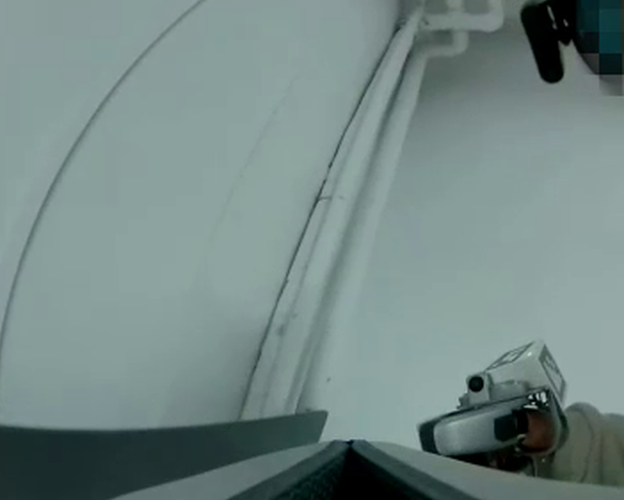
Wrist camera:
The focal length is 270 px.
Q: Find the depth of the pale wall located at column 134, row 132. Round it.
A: ~39 cm
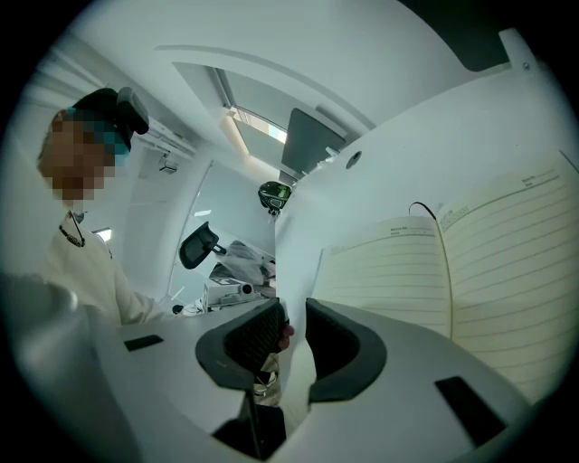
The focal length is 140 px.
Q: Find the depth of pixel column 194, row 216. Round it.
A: ~243 cm
